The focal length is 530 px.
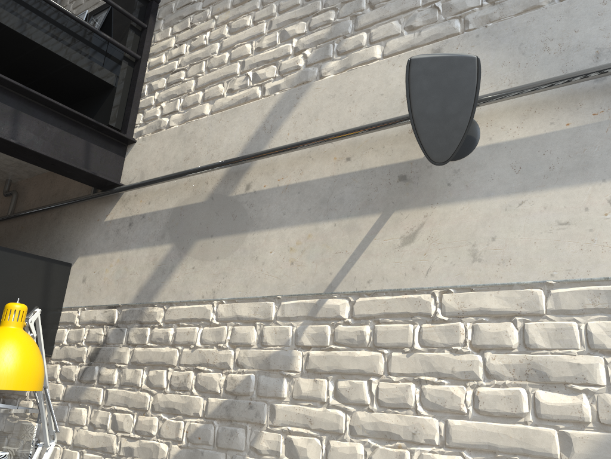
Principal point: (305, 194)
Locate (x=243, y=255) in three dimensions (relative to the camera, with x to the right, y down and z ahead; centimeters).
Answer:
(-22, 21, 186)

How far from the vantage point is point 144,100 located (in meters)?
2.56

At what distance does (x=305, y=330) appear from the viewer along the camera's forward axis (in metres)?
1.61

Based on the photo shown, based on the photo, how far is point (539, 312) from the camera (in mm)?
1251

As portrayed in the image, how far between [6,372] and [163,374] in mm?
768

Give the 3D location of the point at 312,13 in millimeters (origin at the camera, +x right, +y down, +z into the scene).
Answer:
(27, -709, 2063)

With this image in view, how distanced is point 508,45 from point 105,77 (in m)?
1.83

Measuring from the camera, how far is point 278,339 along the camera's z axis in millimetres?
1656

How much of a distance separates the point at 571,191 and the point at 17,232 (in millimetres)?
2743

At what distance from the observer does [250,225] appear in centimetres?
188

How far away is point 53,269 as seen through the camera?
2.39 metres

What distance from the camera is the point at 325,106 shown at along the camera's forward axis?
6.10 ft

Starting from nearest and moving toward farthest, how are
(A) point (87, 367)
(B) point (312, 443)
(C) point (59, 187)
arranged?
(B) point (312, 443)
(A) point (87, 367)
(C) point (59, 187)

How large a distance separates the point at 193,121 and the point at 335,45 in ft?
2.37

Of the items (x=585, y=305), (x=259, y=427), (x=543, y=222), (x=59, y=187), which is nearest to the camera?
(x=585, y=305)

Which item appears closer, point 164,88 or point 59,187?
point 164,88

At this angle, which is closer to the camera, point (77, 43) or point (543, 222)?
point (543, 222)

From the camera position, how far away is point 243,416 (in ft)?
5.37

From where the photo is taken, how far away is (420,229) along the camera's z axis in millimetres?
1496

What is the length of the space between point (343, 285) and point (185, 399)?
27.9 inches

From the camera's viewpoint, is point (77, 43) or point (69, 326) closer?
point (69, 326)

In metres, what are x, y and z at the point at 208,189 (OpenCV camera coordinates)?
(-0.38, -0.02, 2.08)

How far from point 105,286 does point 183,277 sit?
1.57 feet
